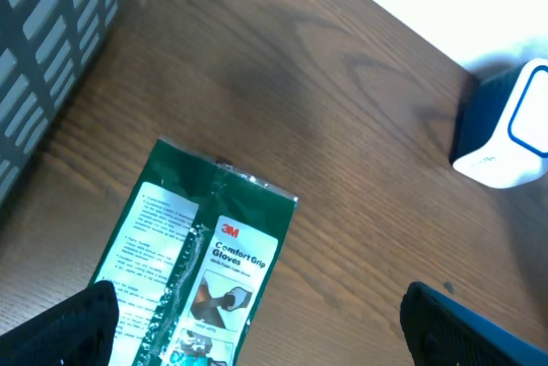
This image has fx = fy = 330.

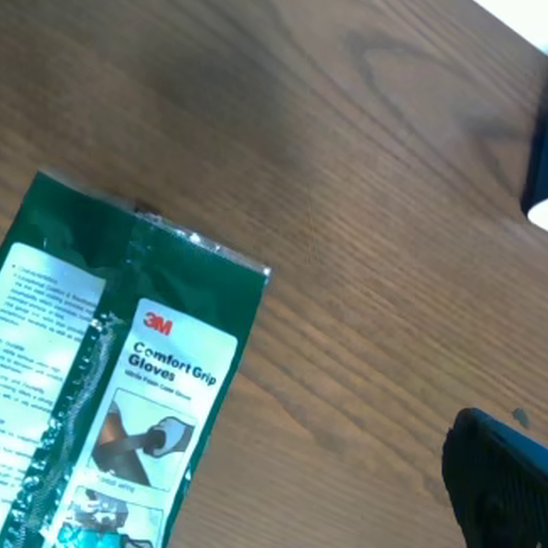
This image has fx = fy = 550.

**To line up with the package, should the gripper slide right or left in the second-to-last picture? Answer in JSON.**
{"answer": "left"}

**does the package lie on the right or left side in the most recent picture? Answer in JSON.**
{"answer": "left"}

